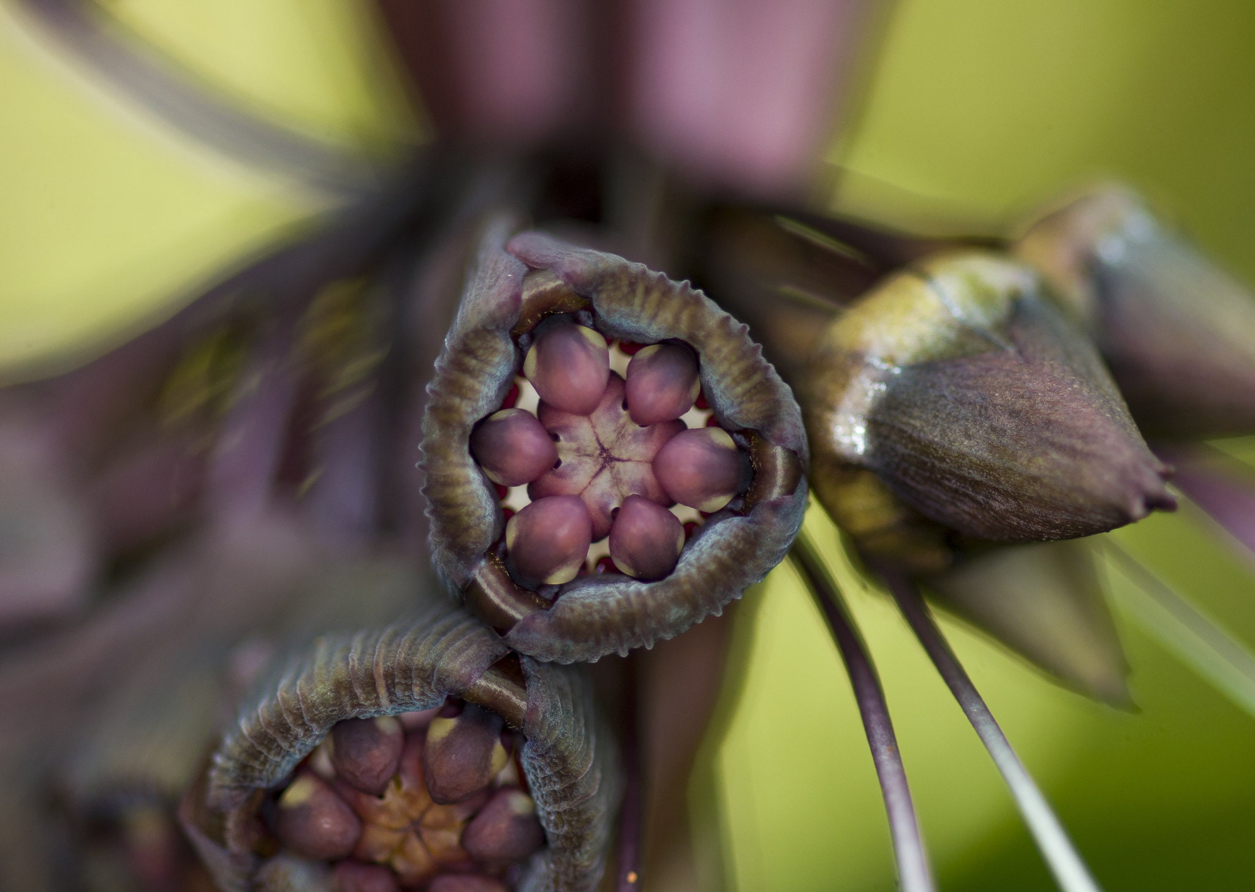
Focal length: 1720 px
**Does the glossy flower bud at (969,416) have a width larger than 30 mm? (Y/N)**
N

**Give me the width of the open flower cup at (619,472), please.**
~2.3 cm

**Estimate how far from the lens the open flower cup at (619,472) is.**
~9.2 cm

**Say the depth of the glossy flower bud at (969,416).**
~9.3 cm

